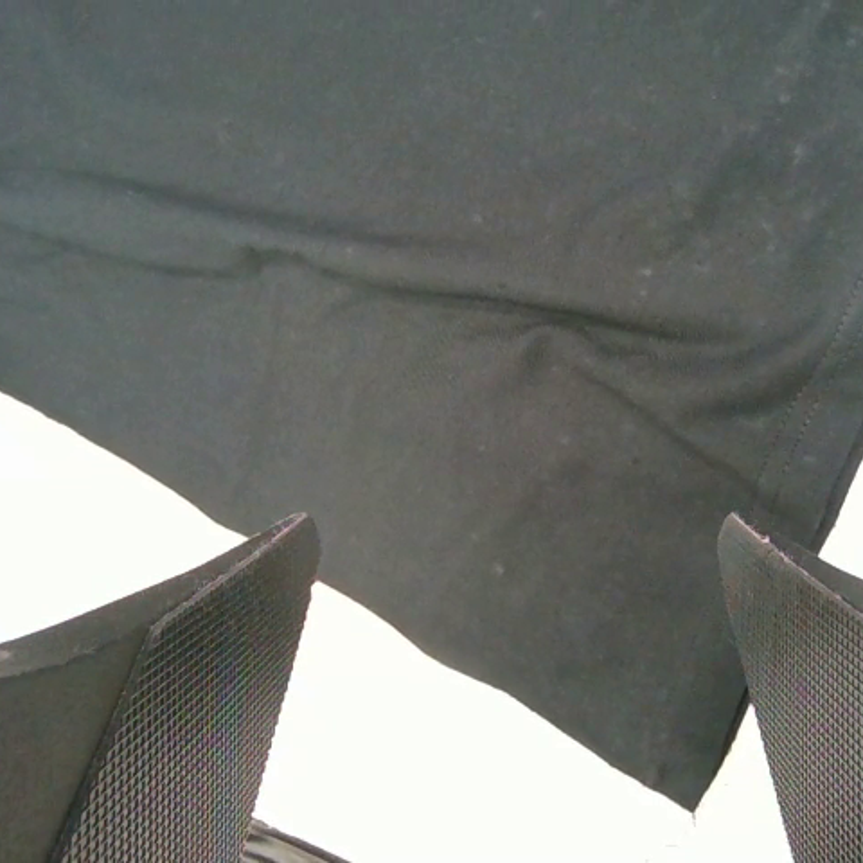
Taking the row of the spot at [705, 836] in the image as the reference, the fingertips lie above it.
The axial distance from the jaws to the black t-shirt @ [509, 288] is 4.2 inches.
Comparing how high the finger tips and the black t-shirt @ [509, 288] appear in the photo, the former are lower.
